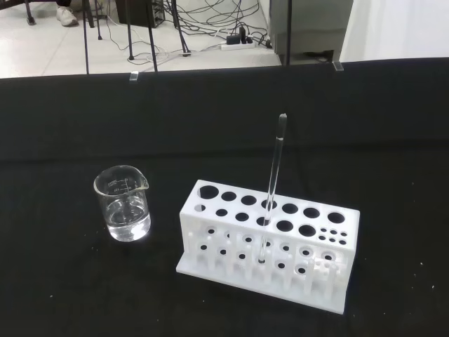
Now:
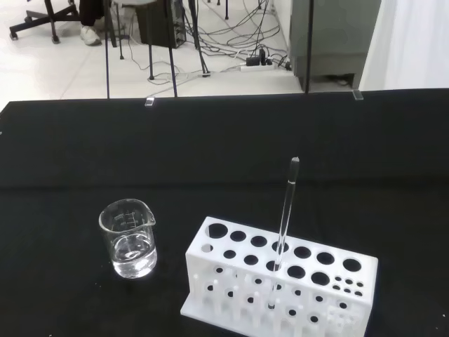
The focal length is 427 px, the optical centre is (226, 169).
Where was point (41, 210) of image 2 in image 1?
[33, 182]
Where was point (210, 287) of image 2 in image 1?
[204, 246]
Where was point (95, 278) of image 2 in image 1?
[91, 243]
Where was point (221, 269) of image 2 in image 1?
[213, 231]
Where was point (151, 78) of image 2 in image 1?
[131, 58]
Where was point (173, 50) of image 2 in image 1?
[153, 29]
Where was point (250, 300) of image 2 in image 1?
[242, 256]
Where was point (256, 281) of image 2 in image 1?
[246, 239]
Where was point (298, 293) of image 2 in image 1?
[286, 248]
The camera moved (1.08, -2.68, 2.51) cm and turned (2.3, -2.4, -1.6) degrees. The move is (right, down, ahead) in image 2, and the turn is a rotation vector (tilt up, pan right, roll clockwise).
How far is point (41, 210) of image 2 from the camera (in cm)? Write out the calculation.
Match in image 1: (33, 182)
Lens distortion: small
Corrected for the turn = (33, 182) rotated by (-2.3, 2.4, 1.6) degrees = (53, 194)
Parallax in y = 194 - 210 = -16 px
Pixels from centre = 194 - 169 = 25 px
Depth = (focal length · move down - pixels from centre · move ahead) / parallax = (427 · (-2.68) - 25 · 2.51) / (-16) = (-1144.36 - 62.75) / (-16) = -1207.11 / (-16) = 75.4 cm
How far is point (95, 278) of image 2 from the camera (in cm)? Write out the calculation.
Match in image 1: (91, 243)
Lens distortion: small
Corrected for the turn = (91, 243) rotated by (-2.3, 2.4, 1.6) degrees = (107, 256)
Parallax in y = 256 - 278 = -22 px
Pixels from centre = 256 - 169 = 87 px
Depth = (focal length · move down - pixels from centre · move ahead) / parallax = (427 · (-2.68) - 87 · 2.51) / (-22) = (-1144.36 - 218.37) / (-22) = -1362.73 / (-22) = 61.9 cm
